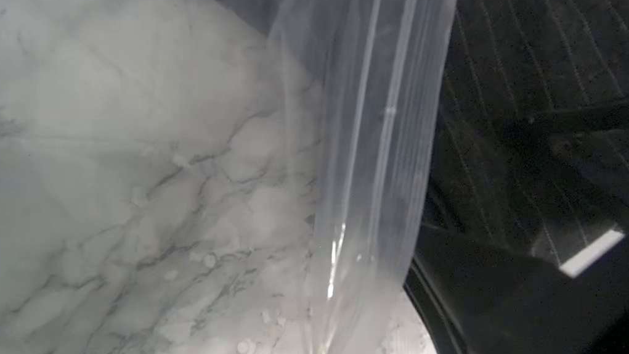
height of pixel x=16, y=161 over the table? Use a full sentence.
Relative to the table, the height of pixel x=16, y=161 is 0.000 m.
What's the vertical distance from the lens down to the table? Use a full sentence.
The camera is 0.155 m above the table.
